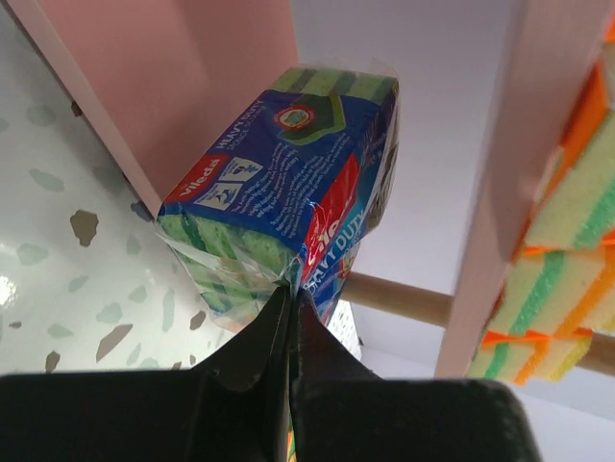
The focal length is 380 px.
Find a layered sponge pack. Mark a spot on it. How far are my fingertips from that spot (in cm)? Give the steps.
Where the fingertips would meet: pixel (292, 296), depth ≈ 14.8 cm
Layered sponge pack: pixel (279, 202), depth ≈ 12.9 cm
Ahead = object depth − fingertip depth = 12.9 − 14.8 = -1.9 cm
Right of the fingertips ≈ -0.4 cm
Down from the fingertips ≈ -3.5 cm
Distance = √(ahead² + right² + down²) = √((-1.9)² + (-0.4)² + (-3.5)²) = 4.0 cm
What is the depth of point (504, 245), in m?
0.123
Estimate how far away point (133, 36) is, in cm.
16.4
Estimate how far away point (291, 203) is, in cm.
12.9
